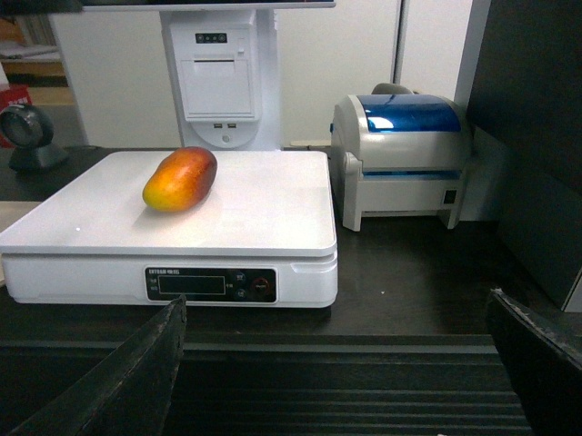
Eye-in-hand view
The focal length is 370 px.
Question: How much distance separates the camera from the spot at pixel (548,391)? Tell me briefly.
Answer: 77mm or so.

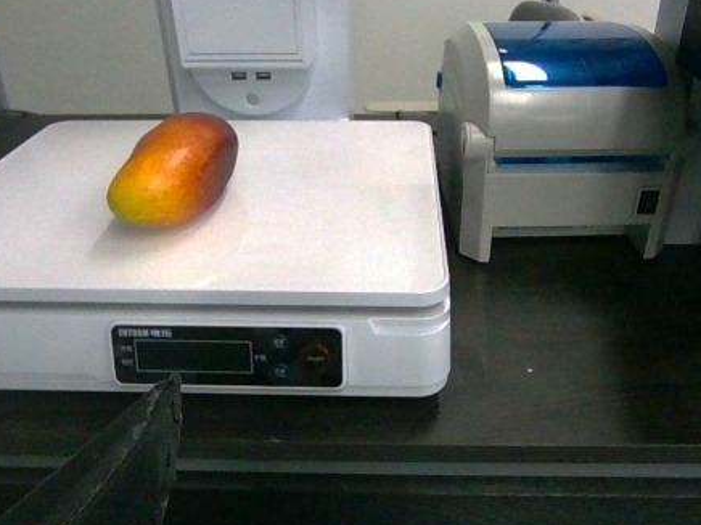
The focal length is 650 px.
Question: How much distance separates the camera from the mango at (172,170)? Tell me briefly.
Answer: 400mm or so.

